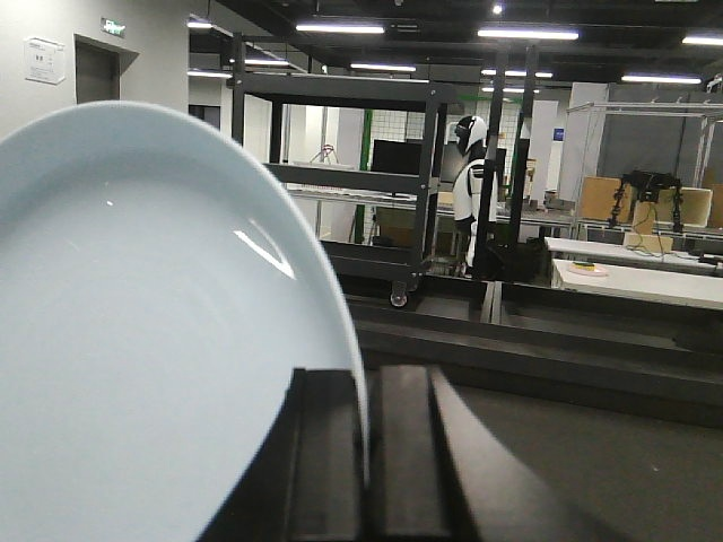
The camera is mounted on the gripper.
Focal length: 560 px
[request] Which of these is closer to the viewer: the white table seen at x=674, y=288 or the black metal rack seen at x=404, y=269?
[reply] black metal rack
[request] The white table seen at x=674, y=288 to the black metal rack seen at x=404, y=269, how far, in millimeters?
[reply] 1134
